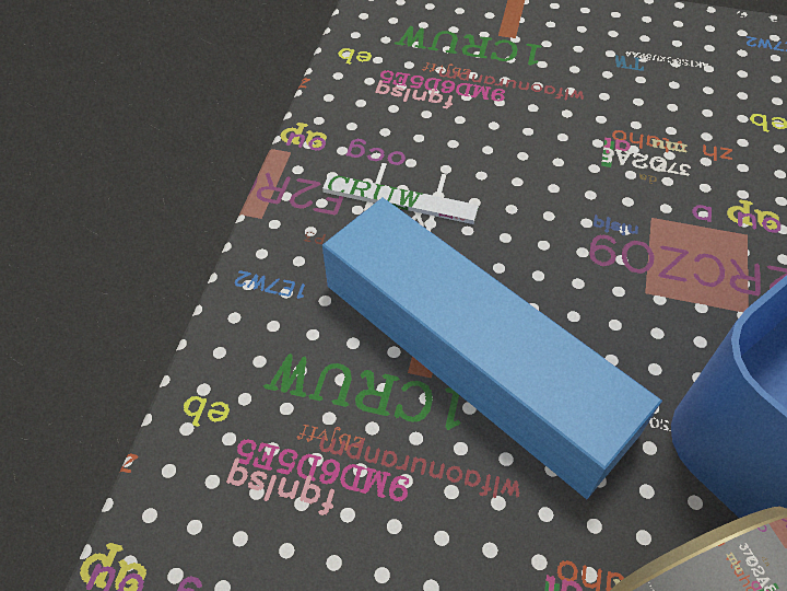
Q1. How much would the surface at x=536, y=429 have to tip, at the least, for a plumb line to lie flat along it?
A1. about 0°

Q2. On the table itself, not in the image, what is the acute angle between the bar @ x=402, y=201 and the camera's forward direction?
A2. about 74°

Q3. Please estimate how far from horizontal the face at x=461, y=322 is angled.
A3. about 0°

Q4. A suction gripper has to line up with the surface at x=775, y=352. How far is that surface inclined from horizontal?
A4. about 0°

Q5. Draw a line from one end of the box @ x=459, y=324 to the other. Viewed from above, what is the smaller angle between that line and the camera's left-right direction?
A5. about 44°

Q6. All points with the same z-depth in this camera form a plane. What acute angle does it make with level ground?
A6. about 34°

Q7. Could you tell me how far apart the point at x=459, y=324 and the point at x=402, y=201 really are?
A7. about 10.2 cm

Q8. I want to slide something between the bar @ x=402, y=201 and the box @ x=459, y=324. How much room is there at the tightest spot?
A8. about 2.3 cm

